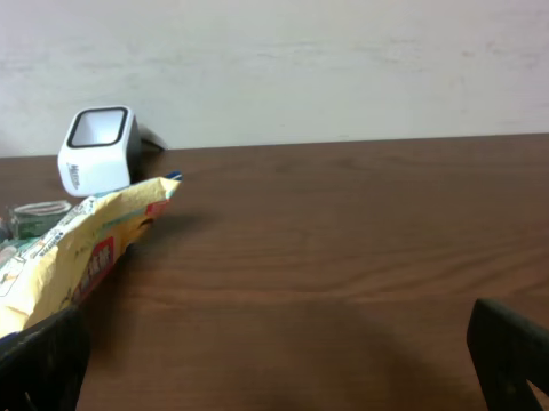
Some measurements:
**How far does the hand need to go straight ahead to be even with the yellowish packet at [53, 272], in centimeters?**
13.0 centimeters

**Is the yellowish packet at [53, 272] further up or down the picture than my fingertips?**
up

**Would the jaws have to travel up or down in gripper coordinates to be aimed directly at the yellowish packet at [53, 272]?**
down

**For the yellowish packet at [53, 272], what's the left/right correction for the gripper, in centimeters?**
left: 14.6 centimeters

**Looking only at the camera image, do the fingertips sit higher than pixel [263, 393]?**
yes

